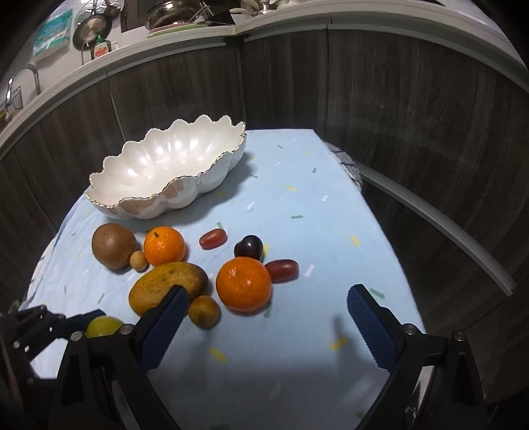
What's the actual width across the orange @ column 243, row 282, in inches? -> 1.7 inches
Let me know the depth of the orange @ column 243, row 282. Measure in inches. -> 5.7 inches
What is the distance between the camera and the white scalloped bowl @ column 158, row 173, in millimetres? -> 340 millimetres
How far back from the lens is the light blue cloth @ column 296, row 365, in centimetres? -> 12.4 centimetres
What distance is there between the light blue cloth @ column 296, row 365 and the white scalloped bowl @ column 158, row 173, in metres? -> 0.374 metres
